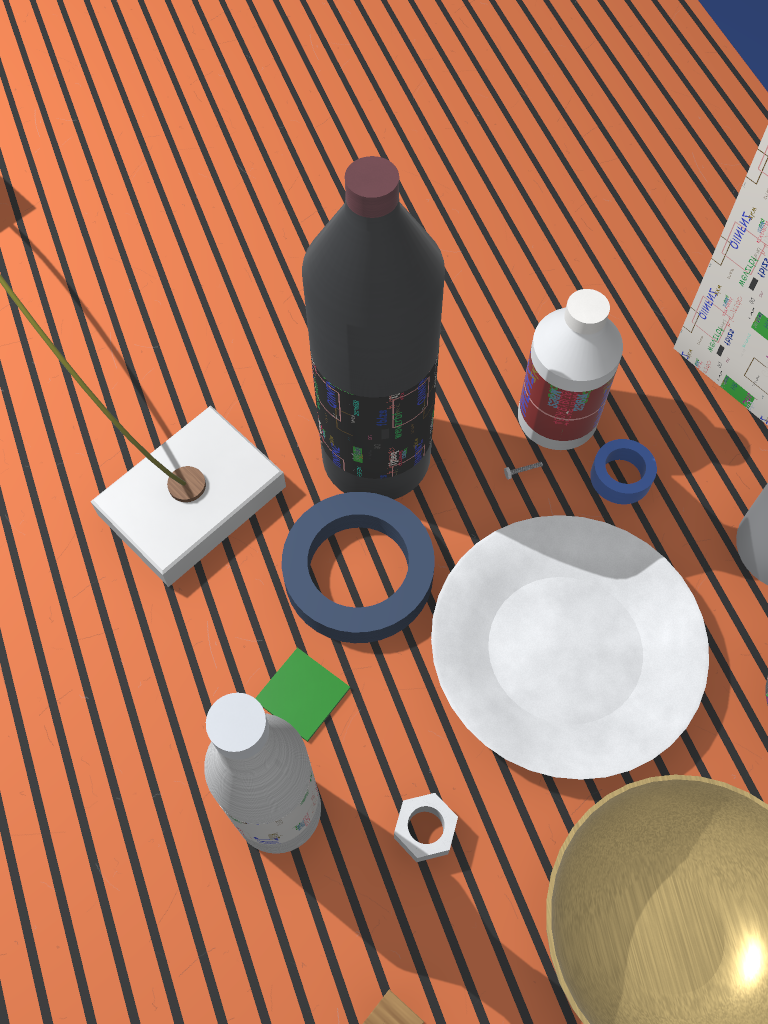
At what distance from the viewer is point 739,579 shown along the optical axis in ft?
2.664

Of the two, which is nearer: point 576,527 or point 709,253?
point 576,527

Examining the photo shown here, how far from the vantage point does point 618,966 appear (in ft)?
2.256

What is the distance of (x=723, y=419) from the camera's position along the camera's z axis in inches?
34.43

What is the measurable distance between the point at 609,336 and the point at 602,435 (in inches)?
4.81

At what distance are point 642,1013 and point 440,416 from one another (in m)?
0.461

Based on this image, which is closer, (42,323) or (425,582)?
(425,582)

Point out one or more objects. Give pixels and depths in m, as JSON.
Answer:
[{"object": "plate", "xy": [570, 647], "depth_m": 0.784}]

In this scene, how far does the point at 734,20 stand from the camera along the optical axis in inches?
82.74

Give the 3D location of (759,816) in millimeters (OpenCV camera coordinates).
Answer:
(241, 195, 679)

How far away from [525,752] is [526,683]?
5.6 cm

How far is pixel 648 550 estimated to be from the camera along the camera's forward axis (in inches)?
31.41

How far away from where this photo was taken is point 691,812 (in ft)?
2.307

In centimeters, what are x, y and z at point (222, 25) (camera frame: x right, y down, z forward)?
(-16.4, -49.5, 108.0)

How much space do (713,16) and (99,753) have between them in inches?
77.75

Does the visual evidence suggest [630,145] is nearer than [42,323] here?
No

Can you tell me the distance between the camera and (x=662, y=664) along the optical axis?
773 mm

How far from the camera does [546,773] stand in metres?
0.724
